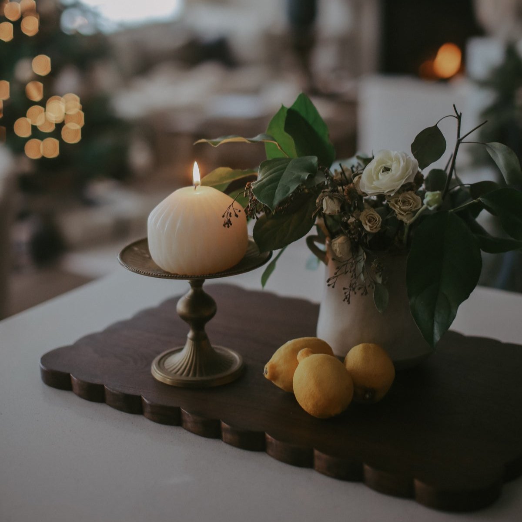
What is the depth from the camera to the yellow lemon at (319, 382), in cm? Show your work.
Opposite edges: (323, 353), (323, 418)
Physical span across the line of sight ≈ 6.8 cm
Span in the image = 418 - 353 = 65 px
Focal length ≈ 650 px
Distance from the camera = focal length · physical span / span in the image = 650 · 6.8 / 65 = 68.0 cm
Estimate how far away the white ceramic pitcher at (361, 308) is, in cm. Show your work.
Opposite edges: (396, 254), (396, 363)
Physical span across the line of sight ≈ 13.0 cm
Span in the image = 363 - 254 = 109 px
Distance from the camera = focal length · physical span / span in the image = 650 · 13.0 / 109 = 77.5 cm
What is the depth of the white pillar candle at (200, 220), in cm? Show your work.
Opposite edges: (162, 200), (232, 267)
Physical span across the line of sight ≈ 10.8 cm
Span in the image = √((232 - 162)² + (267 - 200)²) = 97 px
Distance from the camera = focal length · physical span / span in the image = 650 · 10.8 / 97 = 72.4 cm
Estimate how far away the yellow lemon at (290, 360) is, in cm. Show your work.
Opposite edges: (271, 382), (321, 339)
Physical span across the line of sight ≈ 7.4 cm
Span in the image = √((321 - 271)² + (382 - 339)²) = 66 px
Distance from the camera = focal length · physical span / span in the image = 650 · 7.4 / 66 = 72.9 cm
